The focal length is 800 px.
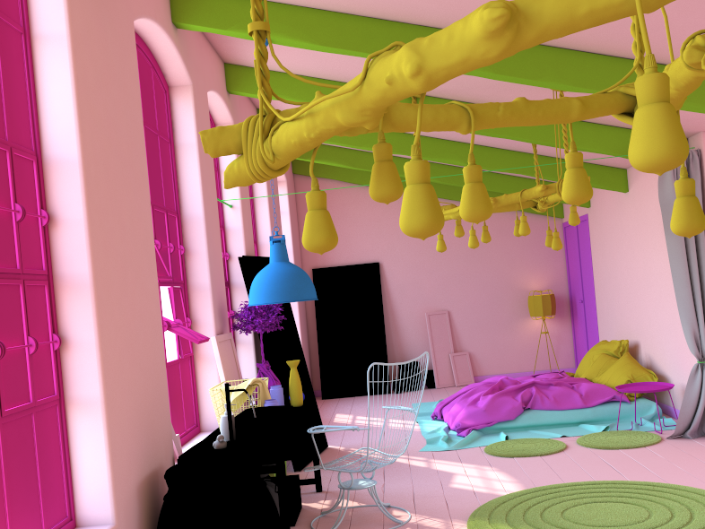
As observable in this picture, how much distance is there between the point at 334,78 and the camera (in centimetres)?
790

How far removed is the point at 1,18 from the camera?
12.0 ft

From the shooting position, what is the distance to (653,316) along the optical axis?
9.26 meters

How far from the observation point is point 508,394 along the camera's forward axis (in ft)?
29.8

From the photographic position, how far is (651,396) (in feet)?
31.3

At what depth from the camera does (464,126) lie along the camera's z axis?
2.43 metres

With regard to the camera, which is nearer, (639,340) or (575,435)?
(575,435)

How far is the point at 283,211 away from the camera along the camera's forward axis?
41.5 ft

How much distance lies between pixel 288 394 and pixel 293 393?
63.5 inches

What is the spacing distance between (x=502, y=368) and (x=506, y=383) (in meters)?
3.69

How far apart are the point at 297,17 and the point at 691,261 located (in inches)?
171

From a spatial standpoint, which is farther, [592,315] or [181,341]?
[592,315]

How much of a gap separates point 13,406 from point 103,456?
2.05ft

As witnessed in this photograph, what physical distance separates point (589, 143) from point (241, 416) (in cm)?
458

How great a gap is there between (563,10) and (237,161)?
121 cm

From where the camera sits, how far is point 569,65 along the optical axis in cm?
586

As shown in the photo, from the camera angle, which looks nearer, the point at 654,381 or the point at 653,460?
the point at 653,460

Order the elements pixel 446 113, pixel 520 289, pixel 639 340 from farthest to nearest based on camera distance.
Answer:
pixel 520 289 > pixel 639 340 > pixel 446 113

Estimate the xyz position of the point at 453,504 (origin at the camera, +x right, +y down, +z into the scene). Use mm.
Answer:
(791, 1880, 6155)

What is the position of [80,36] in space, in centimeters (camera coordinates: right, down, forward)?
(-136, -114, 403)

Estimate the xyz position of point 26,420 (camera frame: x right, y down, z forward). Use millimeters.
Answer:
(-1432, 688, 3485)

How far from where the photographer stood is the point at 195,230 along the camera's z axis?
6.48 meters

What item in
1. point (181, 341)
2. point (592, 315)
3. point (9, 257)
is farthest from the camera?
point (592, 315)
